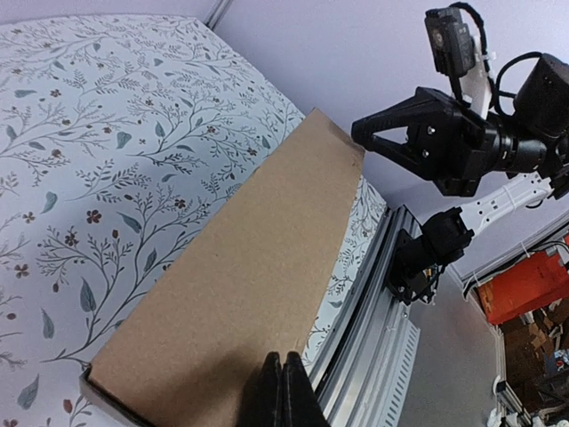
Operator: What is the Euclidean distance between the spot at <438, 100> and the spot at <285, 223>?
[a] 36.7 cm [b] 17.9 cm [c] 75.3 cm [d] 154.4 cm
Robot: b
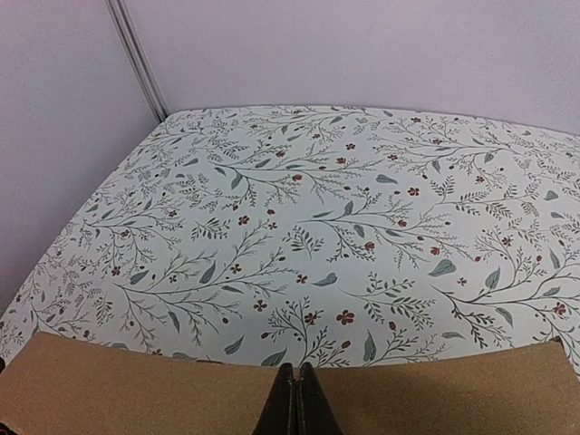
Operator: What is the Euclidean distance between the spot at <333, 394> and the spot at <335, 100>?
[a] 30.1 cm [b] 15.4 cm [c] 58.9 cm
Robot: c
